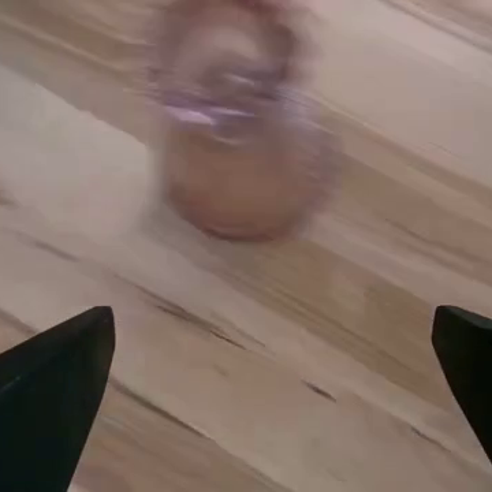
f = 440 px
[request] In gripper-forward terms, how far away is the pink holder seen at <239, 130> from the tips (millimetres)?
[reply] 95 mm
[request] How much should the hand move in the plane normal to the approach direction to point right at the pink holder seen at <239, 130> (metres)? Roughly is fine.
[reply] Left 0.01 m; up 0.04 m
